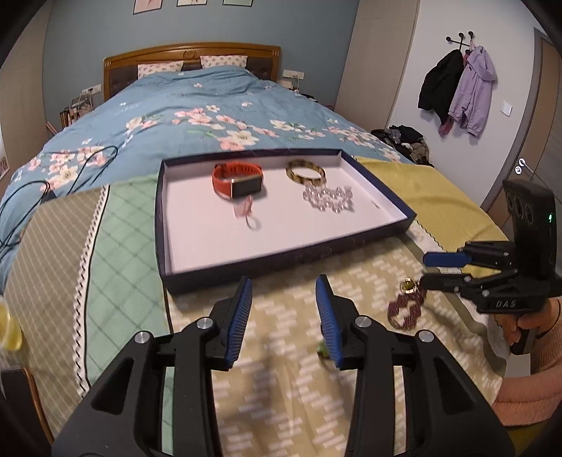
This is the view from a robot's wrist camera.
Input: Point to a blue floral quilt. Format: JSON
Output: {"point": [197, 119]}
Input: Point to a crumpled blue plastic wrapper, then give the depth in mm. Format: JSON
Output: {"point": null, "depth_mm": null}
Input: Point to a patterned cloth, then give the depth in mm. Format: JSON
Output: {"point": [299, 368], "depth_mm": 132}
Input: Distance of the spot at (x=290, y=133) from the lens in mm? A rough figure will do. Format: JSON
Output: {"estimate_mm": 743}
